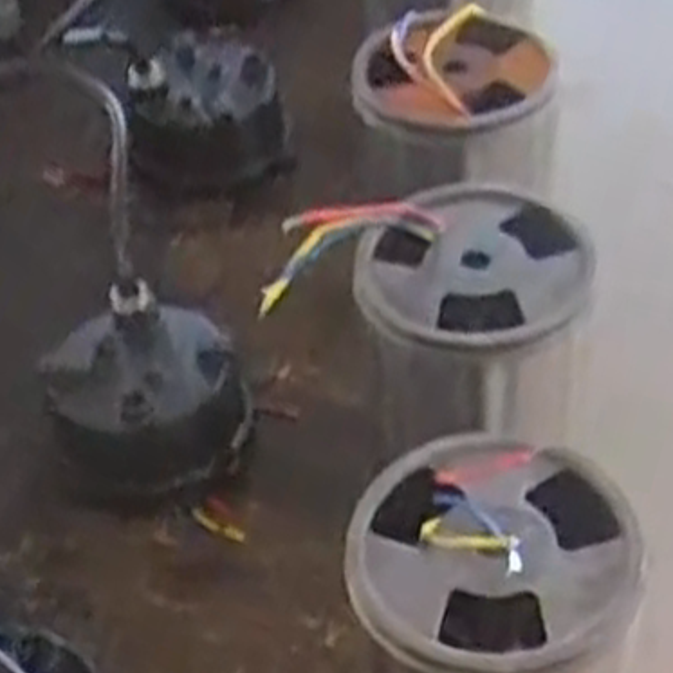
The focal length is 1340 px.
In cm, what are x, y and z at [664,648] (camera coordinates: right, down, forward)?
(40.7, 38.6, 162.6)

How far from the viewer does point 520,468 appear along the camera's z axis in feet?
1.80

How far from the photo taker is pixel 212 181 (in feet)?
3.40

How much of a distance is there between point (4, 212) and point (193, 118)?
0.599ft

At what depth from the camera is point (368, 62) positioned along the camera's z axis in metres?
0.78

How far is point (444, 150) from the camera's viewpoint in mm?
777

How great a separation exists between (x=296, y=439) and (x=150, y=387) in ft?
0.39

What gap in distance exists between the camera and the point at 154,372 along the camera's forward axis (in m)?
0.81

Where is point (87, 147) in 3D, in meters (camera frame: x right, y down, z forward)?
(-0.194, -0.147, 1.067)

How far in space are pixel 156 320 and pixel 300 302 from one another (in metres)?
0.16

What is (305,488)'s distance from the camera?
0.87m

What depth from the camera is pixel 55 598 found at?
777 mm

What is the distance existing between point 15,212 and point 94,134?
91mm

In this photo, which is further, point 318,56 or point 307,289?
point 318,56

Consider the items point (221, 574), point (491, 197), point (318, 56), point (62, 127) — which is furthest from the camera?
point (318, 56)

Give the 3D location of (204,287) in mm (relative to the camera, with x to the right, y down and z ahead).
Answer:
(-101, -37, 1042)

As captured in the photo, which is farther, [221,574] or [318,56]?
[318,56]

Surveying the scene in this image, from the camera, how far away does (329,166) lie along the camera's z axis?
3.429 ft

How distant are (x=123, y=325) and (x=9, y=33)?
52.7 centimetres

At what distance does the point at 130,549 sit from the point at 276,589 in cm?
8.9

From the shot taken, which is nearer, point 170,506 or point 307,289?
point 170,506

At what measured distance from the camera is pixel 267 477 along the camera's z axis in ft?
2.85

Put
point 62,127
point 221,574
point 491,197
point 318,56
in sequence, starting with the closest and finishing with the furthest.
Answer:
1. point 491,197
2. point 221,574
3. point 62,127
4. point 318,56
